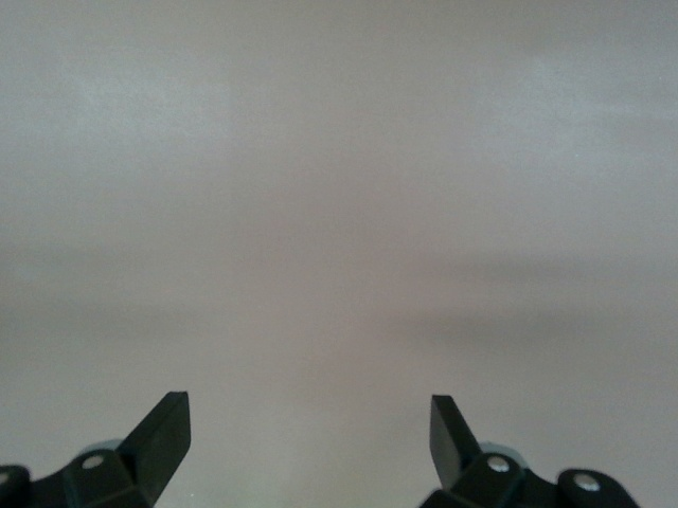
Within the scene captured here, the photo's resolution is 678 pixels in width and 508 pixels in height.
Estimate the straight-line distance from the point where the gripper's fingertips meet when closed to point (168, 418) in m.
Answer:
0.06

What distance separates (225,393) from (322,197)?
0.29 m

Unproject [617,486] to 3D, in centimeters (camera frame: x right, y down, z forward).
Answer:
(6.5, 5.4, 9.6)

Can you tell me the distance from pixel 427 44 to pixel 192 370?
50.2 centimetres

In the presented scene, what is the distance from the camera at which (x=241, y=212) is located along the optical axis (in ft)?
1.65

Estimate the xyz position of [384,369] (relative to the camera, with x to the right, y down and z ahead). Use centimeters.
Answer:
(5.6, 15.3, 54.7)

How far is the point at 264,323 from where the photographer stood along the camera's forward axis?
1.749 ft

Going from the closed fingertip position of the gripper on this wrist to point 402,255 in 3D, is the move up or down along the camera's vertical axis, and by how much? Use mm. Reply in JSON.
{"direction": "up", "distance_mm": 60}

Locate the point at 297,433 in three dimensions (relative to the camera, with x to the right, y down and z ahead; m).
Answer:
(-0.062, 0.247, 0.566)

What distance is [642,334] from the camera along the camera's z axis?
0.54 meters

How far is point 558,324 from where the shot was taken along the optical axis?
1.756 feet

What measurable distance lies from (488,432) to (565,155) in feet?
1.25

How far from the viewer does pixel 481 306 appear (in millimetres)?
530

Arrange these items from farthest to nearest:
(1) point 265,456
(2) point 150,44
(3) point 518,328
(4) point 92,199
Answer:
(1) point 265,456, (3) point 518,328, (4) point 92,199, (2) point 150,44

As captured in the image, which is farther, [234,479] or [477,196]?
[234,479]

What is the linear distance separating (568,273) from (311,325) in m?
0.34

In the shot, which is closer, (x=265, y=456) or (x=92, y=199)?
(x=92, y=199)

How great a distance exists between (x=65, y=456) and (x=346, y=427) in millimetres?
399

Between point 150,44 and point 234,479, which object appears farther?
point 234,479

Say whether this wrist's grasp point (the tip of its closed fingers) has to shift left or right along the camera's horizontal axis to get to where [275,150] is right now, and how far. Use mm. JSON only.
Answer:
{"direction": "left", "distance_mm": 68}

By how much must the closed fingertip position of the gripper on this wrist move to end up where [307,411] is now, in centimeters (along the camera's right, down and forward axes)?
(-3.6, 15.3, 39.5)

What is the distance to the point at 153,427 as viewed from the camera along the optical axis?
0.12m

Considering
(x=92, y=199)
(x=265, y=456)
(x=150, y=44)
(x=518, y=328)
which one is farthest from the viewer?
(x=265, y=456)

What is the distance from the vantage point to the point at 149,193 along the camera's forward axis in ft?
1.63

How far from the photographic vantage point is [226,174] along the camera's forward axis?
1.622ft

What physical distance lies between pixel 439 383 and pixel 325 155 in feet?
1.10

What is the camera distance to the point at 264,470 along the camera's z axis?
0.58 metres
